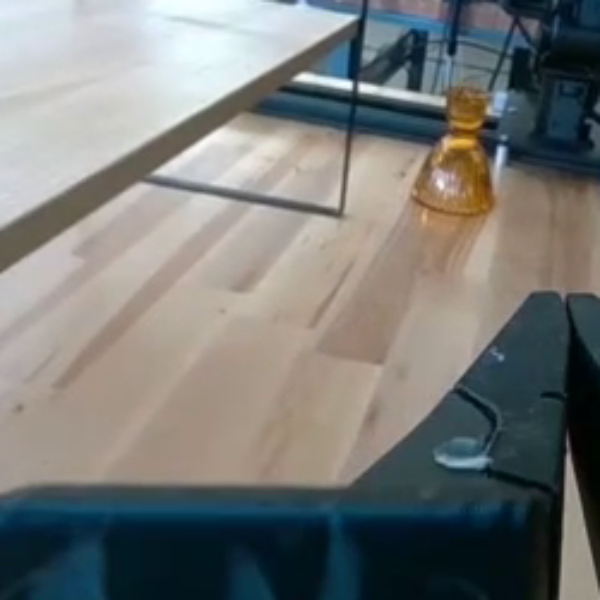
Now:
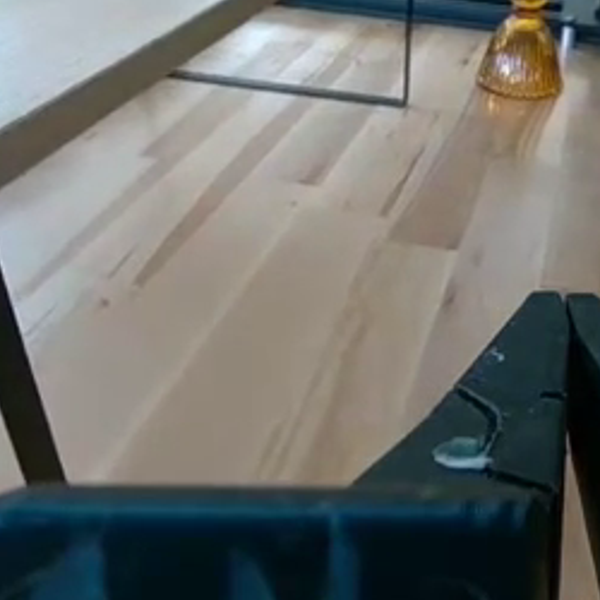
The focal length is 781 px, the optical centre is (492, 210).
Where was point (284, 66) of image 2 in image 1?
[224, 169]
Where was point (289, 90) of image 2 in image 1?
[226, 193]
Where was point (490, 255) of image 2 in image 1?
[414, 370]
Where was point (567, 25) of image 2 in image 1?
[501, 144]
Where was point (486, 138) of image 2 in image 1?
[417, 251]
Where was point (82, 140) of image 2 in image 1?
hidden
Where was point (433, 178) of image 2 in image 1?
[363, 290]
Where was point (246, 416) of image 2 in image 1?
hidden
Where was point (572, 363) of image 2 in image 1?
on the gripper
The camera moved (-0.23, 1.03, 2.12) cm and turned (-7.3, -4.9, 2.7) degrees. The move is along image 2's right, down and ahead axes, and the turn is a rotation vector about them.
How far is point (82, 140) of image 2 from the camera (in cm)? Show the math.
In image 1: hidden, so can't triangulate
Depth by eye ≈ 50.3 cm
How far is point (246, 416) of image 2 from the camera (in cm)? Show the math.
In image 1: hidden, so can't triangulate
Depth by eye ≈ 31.6 cm
